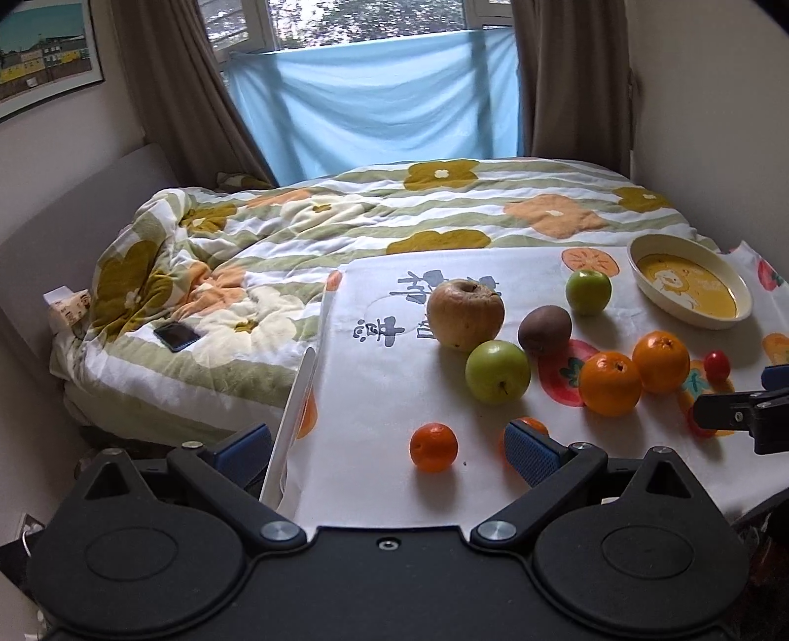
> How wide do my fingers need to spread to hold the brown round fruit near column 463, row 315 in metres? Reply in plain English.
Around 0.072 m, I'd say.
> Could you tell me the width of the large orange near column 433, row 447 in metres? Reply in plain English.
Around 0.036 m across.
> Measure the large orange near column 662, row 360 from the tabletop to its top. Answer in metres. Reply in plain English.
It stands 0.051 m high.
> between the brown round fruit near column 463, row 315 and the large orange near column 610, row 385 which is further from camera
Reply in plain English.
Probably the brown round fruit.
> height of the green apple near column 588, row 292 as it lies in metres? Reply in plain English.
Its top is 0.048 m up.
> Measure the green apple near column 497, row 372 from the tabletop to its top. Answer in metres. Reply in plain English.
It stands 0.046 m high.
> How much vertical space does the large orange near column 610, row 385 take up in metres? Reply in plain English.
I'd say 0.045 m.
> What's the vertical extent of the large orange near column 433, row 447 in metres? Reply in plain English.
It stands 0.031 m high.
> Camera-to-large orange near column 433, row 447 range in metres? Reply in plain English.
Roughly 0.258 m.
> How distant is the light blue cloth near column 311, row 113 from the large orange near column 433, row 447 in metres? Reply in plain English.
Roughly 1.685 m.
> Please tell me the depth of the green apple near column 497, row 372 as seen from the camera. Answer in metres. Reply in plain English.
It's roughly 0.283 m from the lens.
